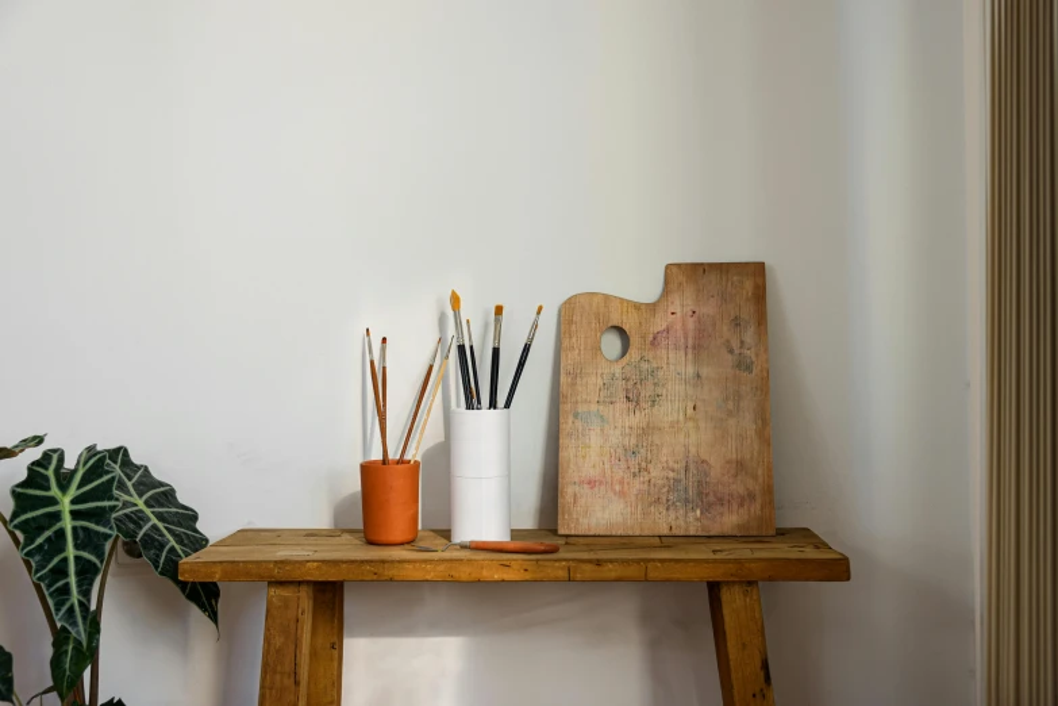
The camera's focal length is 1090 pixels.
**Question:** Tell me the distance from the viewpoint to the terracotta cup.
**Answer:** 1.28 metres.

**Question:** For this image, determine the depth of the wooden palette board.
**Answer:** 1.36 metres.

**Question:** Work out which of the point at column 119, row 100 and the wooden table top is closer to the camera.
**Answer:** The wooden table top.

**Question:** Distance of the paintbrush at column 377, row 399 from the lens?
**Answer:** 1.32 metres.

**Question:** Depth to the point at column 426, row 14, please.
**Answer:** 1.43 metres.

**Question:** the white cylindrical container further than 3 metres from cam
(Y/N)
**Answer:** N.

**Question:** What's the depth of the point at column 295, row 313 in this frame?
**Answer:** 1.43 metres.

